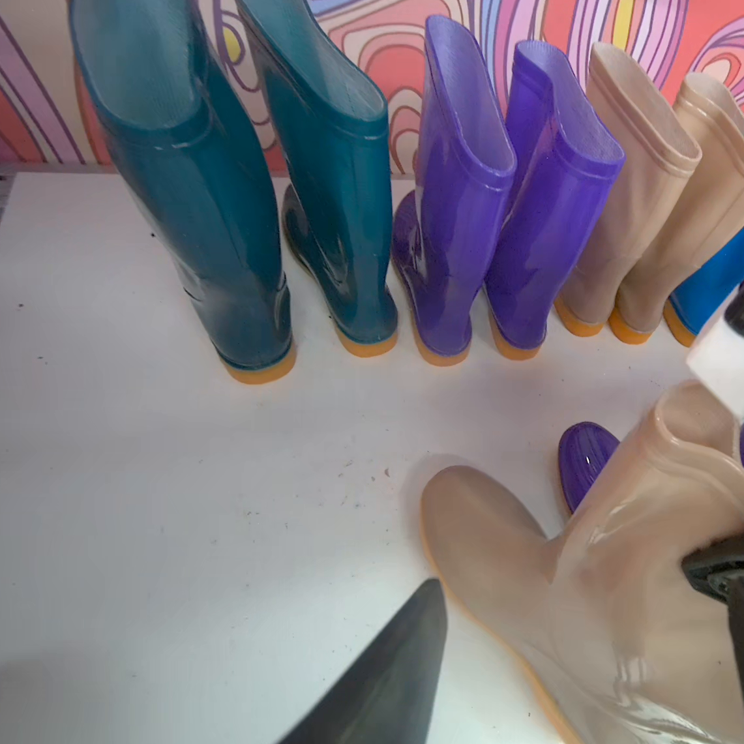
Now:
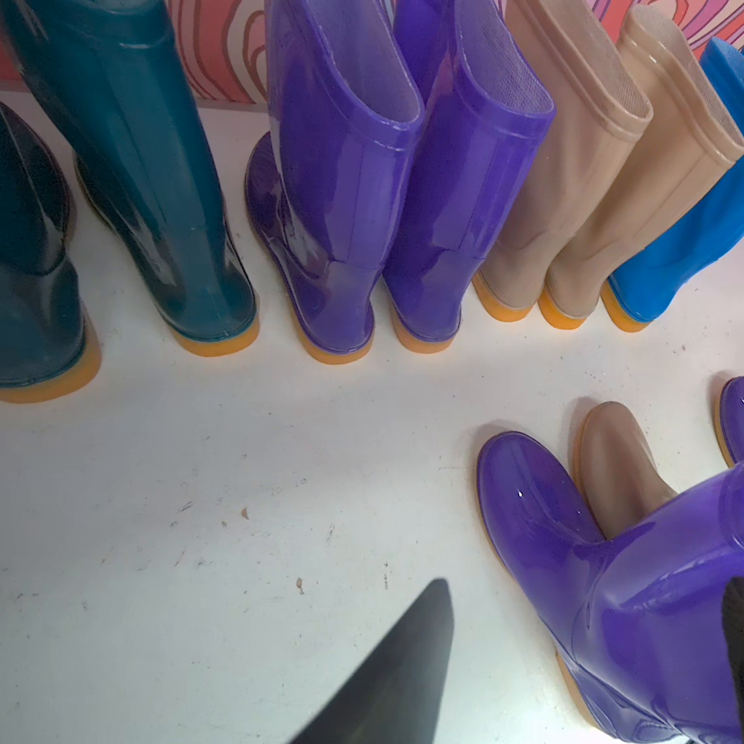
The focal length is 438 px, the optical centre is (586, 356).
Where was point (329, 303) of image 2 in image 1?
[443, 315]
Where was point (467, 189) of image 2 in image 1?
[558, 220]
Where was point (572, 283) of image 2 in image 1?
[639, 302]
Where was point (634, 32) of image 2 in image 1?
[688, 94]
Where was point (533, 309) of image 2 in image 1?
[605, 326]
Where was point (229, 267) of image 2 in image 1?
[386, 287]
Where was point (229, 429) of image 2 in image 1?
[376, 410]
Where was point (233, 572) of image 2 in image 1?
[379, 514]
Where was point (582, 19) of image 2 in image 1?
[645, 89]
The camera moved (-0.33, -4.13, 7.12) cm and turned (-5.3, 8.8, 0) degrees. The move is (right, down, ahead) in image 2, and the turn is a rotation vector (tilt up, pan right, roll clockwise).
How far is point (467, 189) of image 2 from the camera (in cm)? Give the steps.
Same point in image 1: (558, 220)
Lens distortion: small, but non-square pixels can throw off triangulation
Estimated depth ≈ 26.7 cm
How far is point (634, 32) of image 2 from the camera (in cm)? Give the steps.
Same point in image 1: (688, 94)
Lens distortion: small, but non-square pixels can throw off triangulation
Estimated depth ≈ 34.7 cm
